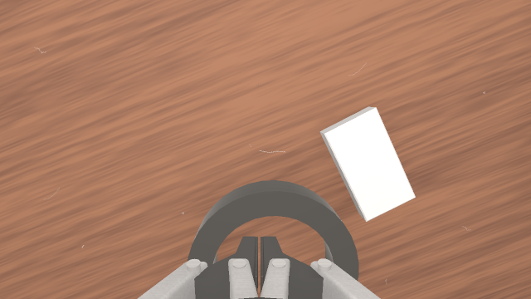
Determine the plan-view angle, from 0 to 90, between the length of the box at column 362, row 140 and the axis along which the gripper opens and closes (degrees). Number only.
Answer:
62
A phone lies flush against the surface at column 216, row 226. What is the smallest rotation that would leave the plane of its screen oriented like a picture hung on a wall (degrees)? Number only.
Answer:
90
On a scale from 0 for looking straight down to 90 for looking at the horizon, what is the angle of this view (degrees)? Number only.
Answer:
10
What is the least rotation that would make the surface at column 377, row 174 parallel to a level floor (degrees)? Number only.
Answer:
0
